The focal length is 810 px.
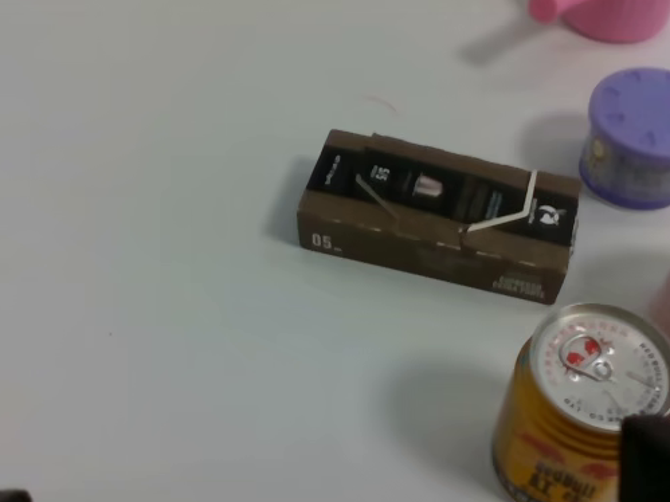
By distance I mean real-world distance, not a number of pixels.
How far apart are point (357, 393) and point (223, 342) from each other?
81mm

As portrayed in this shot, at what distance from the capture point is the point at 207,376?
439mm

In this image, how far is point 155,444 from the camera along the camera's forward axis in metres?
0.41

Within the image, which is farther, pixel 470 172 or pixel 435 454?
pixel 470 172

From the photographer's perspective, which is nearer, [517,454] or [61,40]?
[517,454]

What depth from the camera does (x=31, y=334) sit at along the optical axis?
45.5cm

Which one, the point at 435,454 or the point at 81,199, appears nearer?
the point at 435,454

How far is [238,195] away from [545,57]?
0.882 feet

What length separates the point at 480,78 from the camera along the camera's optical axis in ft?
2.00

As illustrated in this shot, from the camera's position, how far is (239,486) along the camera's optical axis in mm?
399

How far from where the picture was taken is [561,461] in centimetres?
34.2

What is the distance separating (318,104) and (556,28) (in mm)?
209

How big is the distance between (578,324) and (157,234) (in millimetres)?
268

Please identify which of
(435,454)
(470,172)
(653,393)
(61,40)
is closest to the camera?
(653,393)

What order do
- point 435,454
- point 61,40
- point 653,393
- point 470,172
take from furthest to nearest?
point 61,40 > point 470,172 > point 435,454 > point 653,393

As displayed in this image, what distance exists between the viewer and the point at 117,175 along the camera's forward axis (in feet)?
1.76

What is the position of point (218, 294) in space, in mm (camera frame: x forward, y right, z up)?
(475, -68, -25)

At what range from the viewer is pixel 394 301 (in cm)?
47.2

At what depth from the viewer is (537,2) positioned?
1.796ft

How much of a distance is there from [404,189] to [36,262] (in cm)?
22.2

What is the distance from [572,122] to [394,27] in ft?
0.54

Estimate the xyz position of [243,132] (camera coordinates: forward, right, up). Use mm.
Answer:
(566, -63, 82)

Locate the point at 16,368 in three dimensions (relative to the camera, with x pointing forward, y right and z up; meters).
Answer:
(0.440, -0.170, -0.063)
